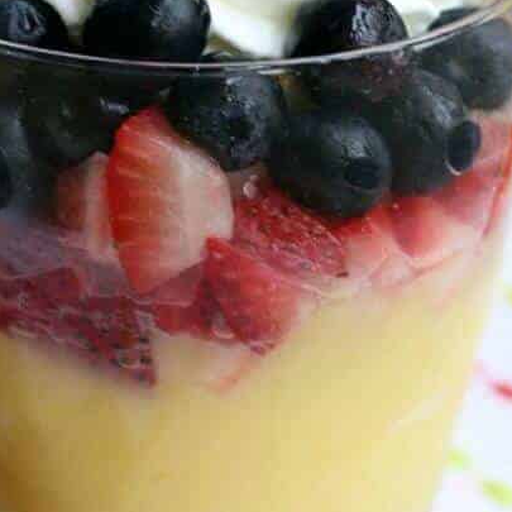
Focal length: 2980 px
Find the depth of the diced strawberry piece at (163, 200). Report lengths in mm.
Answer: Maybe 348 millimeters.
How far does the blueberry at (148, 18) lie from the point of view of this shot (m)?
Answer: Somewhere near 0.350 meters.
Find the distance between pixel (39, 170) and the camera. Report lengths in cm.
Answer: It's 35.4 centimeters away.
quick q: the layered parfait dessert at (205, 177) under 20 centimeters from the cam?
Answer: No
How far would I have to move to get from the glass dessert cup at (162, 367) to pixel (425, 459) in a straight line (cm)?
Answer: Straight line: 4.8 centimeters.
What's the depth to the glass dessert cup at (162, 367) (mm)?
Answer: Around 364 millimeters.
